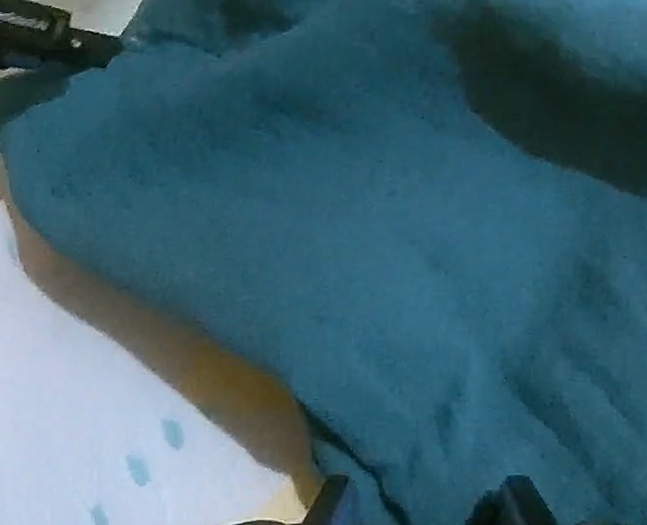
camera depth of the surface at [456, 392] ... 157 mm
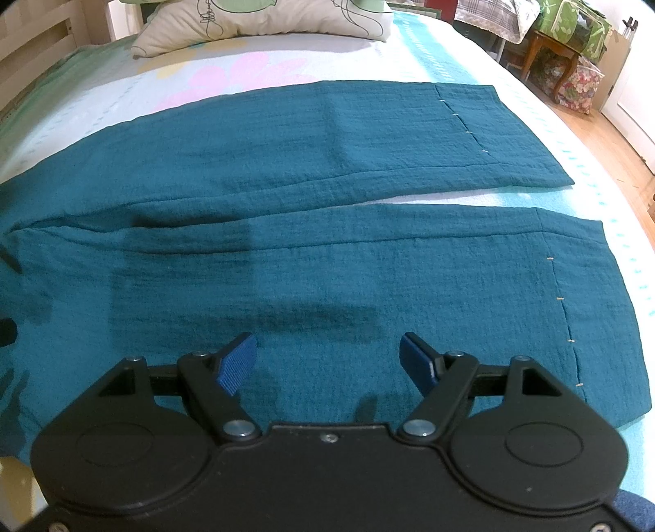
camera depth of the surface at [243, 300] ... 192 mm
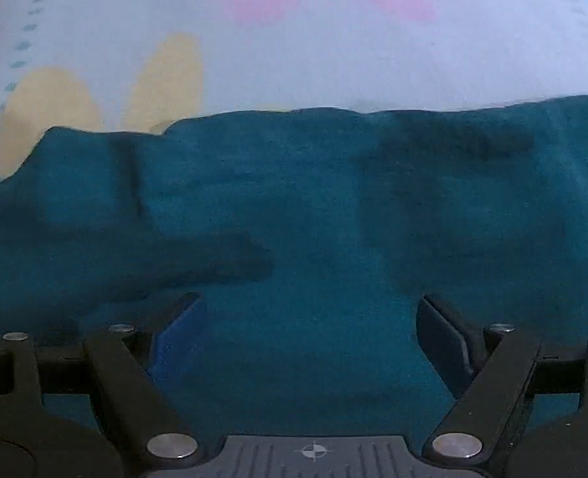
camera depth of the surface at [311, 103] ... 267 mm
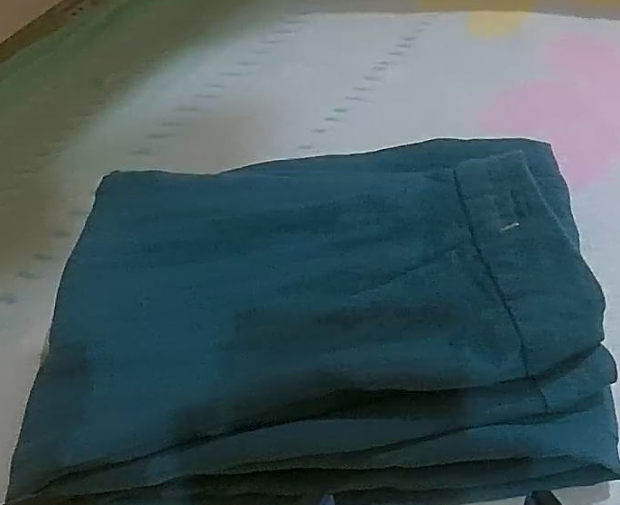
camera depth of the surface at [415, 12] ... 627 mm
